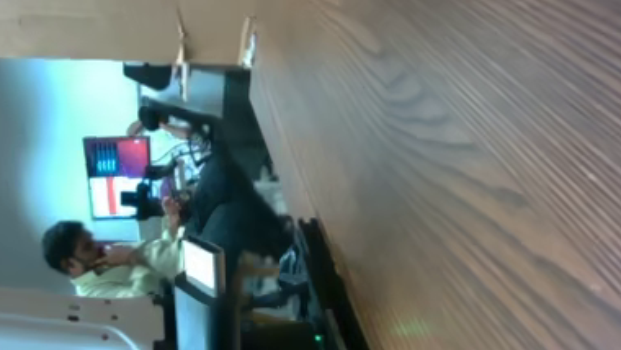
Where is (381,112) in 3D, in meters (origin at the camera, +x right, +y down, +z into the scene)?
(0.050, -0.046, 0.413)

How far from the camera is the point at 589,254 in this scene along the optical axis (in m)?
0.23

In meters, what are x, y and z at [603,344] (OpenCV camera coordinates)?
(0.111, 0.065, 0.218)

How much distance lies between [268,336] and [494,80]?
0.25m

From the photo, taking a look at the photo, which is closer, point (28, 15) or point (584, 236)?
point (584, 236)

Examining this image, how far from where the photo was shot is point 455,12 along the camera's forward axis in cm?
32.0

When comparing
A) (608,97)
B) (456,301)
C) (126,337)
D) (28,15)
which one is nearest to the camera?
(608,97)

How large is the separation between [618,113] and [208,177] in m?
2.18

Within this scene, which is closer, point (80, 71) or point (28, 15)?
point (28, 15)

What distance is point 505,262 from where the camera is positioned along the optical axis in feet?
0.89

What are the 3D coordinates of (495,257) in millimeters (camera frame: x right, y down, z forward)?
(91, 42, 281)

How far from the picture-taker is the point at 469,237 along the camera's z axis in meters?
0.30

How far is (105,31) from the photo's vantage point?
2.641 feet

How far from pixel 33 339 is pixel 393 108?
0.30 metres

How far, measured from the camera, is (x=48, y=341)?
33.2cm

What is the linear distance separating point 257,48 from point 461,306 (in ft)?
2.08

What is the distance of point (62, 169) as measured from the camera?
4.17m

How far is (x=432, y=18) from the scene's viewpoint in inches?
13.50

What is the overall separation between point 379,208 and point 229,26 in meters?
0.55

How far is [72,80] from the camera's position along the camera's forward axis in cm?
396.9

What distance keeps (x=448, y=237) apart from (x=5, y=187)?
4.55 meters

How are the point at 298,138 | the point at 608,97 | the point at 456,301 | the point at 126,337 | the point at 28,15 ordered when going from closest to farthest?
the point at 608,97, the point at 456,301, the point at 126,337, the point at 298,138, the point at 28,15

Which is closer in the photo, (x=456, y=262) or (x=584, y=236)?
(x=584, y=236)
